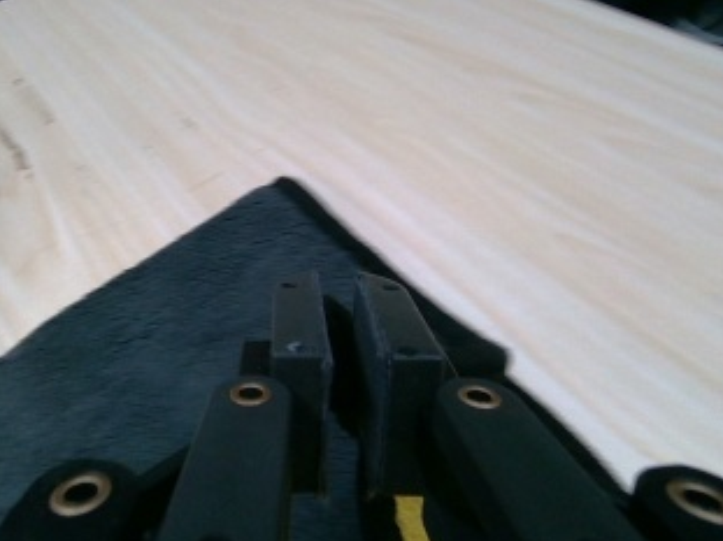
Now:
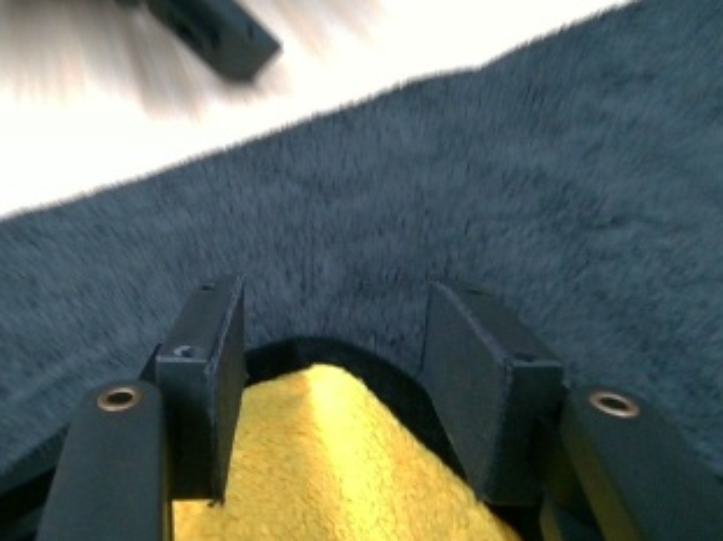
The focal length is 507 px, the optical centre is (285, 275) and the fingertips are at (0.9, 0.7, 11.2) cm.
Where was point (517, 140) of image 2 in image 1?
[32, 422]
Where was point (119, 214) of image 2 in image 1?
out of view
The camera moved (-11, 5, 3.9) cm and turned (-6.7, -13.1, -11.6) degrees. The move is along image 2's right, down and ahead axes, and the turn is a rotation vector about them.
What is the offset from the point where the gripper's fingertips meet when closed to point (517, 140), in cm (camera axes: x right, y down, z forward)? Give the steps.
Same point in image 1: (32, 422)
Lens distortion: small
With the camera's turn undone = (32, 422) rotated by (6.7, 13.1, 11.6) degrees = (151, 313)
Disparity in x = 151 - 517 = -366 px
Pixels from centre = 151 - 285 = -134 px
Depth = (focal length × move right - pixels from centre × move ahead) / disparity = (507 × (-11) - (-134) × 3.9) / (-366) = (-5577 - (-522.6)) / (-366) = -5054.4 / (-366) = 13.8 cm
Right of the camera = (x - centre x) × depth / focal length = (517 - 285) × 13.8 / 507 = 6.3 cm
Down from the camera = (y - centre y) × depth / focal length = (140 - 275) × 13.8 / 507 = -3.7 cm
From the fingertips = (right, down, depth) - fingertips = (6.3, -3.7, 13.8) - (0.9, 0.7, 11.2) = (5.4, -4.4, 2.6) cm
Is that point where the fingertips would close? no
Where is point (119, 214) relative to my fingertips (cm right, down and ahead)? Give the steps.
Same point in image 1: out of view, so can't triangulate
Estimated depth ≈ 14.2 cm
Right of the camera = (x - centre x) × depth / focal length = (119 - 285) × 14.2 / 507 = -4.6 cm
Down from the camera = (y - centre y) × depth / focal length = (214 - 275) × 14.2 / 507 = -1.7 cm
From the fingertips = (right, down, depth) - fingertips = (-4.6, -1.7, 14.2) - (0.9, 0.7, 11.2) = (-5.5, -2.4, 3.0) cm
Is that point where the fingertips would close? no
